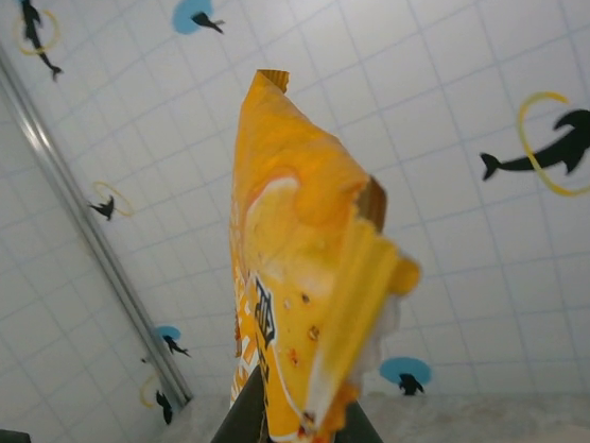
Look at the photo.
Question: Less than 20 cm between the lens and the packet at (304, 296)? Return a boolean.
Answer: True

Question: Is the surface at (127, 176) farther from the camera than the surface at (528, 56)? Return a boolean.
Answer: True

Question: the depth at the surface at (51, 184)? Answer in a sentence.
Answer: It's 86.5 cm away.

